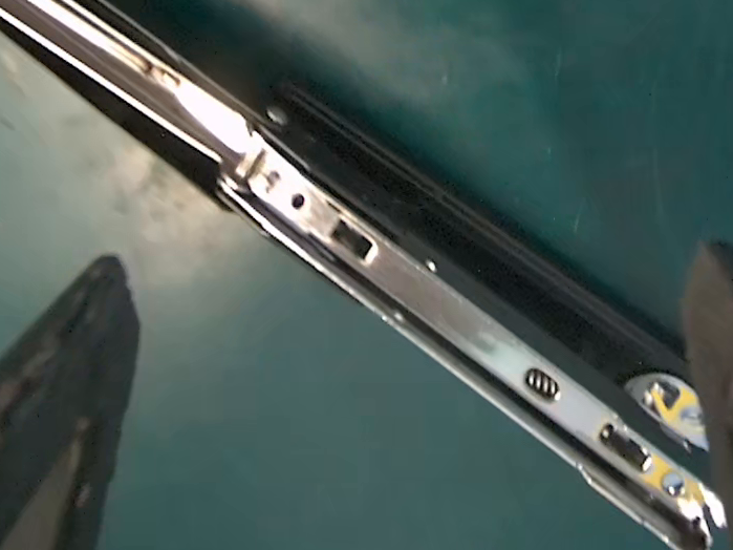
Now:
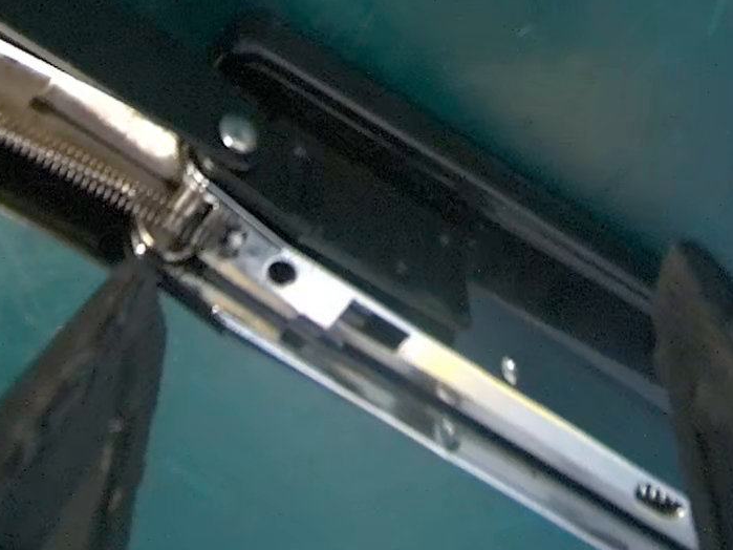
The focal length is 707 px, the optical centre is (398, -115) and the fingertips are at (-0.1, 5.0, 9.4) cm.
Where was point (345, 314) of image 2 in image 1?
[335, 230]
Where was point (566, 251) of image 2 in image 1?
[471, 219]
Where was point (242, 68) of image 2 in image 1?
[283, 97]
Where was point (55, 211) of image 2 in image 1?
[180, 153]
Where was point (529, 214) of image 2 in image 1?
[451, 196]
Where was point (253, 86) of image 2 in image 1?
[289, 106]
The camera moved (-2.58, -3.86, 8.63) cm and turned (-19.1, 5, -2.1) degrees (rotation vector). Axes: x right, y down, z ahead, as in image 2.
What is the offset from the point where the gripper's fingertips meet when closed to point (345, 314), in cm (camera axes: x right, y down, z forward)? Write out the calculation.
Same point in image 1: (335, 230)
Lens distortion: small
Without the rotation = (335, 230) rotated by (19.1, -5, 2.1) degrees = (273, -30)
Shift in y = -30 - 314 = -344 px
Pixels from centre = -30 - (-115) = 85 px
Depth = (focal length × move down - pixels from centre × move ahead) / shift = (707 × (-3.86) - 85 × 8.63) / (-344) = (-2729.02 - 733.55) / (-344) = -3462.57 / (-344) = 10.1 cm
Right of the camera ≈ -0.8 cm
Down from the camera ≈ 5.8 cm
From the fingertips = (right, down, depth) - fingertips = (-0.8, 5.8, 10.1) - (-0.1, 5.0, 9.4) = (-0.7, 0.8, 0.7) cm
Between the fingers? yes
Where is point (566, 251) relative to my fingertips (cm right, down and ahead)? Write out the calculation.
Same point in image 1: (471, 219)
Lens distortion: small
Without the rotation = (471, 219) rotated by (19.1, -5, 2.1) degrees = (398, -38)
Shift in y = -38 - 251 = -289 px
Pixels from centre = -38 - (-115) = 77 px
Depth = (focal length × move down - pixels from centre × move ahead) / shift = (707 × (-3.86) - 77 × 8.63) / (-289) = (-2729.02 - 664.51) / (-289) = -3393.53 / (-289) = 11.7 cm
Right of the camera ≈ 2.8 cm
Down from the camera ≈ 5.7 cm
From the fingertips = (right, down, depth) - fingertips = (2.8, 5.7, 11.7) - (-0.1, 5.0, 9.4) = (2.9, 0.7, 2.3) cm
Between the fingers? no
